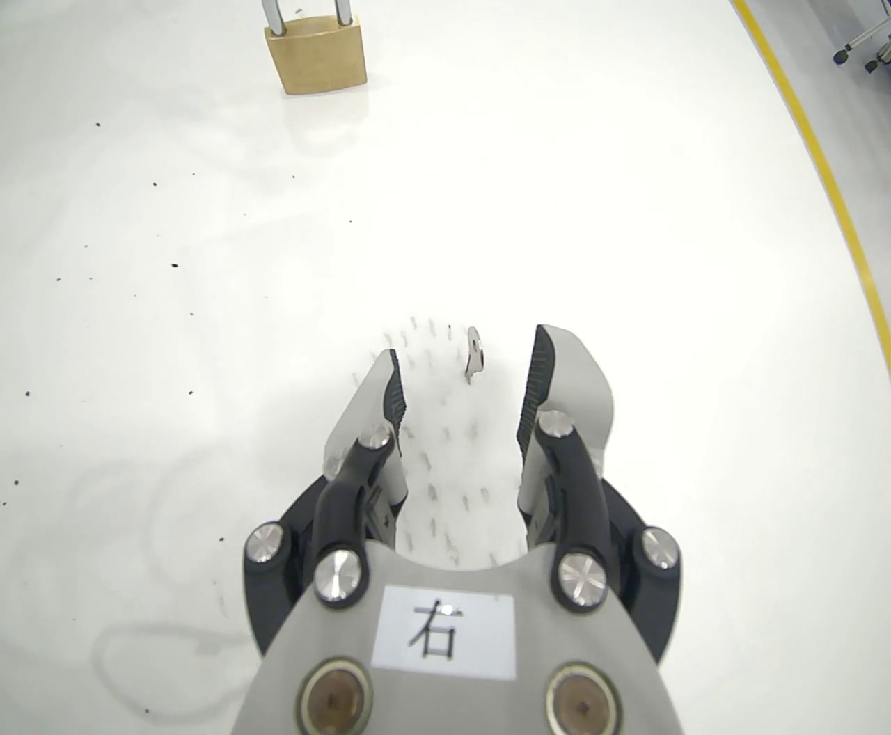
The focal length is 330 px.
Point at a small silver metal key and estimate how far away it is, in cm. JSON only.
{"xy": [475, 353], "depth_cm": 16.0}
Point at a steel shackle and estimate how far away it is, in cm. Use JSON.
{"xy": [274, 17], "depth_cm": 13.4}
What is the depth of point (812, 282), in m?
0.201
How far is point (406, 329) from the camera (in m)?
0.159
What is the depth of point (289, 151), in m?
0.167
